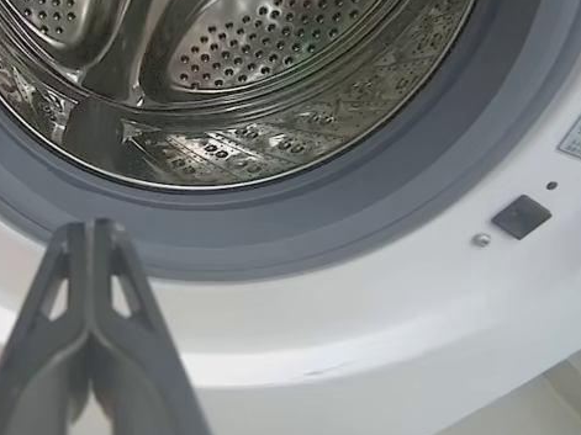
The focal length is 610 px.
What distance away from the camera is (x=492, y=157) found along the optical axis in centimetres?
35.9

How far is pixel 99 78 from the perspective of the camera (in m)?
0.698

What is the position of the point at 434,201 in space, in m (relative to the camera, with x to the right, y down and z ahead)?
(0.075, -0.009, 0.371)

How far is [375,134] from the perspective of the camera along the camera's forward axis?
1.362 ft

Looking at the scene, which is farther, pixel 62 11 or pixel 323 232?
pixel 62 11

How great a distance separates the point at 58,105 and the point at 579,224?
0.508m

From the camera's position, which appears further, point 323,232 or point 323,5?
point 323,5

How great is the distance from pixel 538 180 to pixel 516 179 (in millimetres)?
11

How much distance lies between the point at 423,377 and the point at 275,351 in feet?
0.306

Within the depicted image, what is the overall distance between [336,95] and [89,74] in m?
0.283

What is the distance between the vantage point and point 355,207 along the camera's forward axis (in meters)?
0.380

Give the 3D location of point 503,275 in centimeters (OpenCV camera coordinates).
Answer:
(11.9, 3.4, 40.6)

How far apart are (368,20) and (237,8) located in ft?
0.472

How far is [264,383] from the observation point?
1.396 ft

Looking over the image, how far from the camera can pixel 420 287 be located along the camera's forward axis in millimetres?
412

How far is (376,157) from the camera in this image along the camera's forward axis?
1.305ft

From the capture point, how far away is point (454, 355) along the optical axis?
1.387ft

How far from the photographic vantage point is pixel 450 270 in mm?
405

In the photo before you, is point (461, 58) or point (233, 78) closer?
point (461, 58)

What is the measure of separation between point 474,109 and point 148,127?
44.7 centimetres

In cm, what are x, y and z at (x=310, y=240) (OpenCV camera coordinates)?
(1.0, 1.4, 38.2)
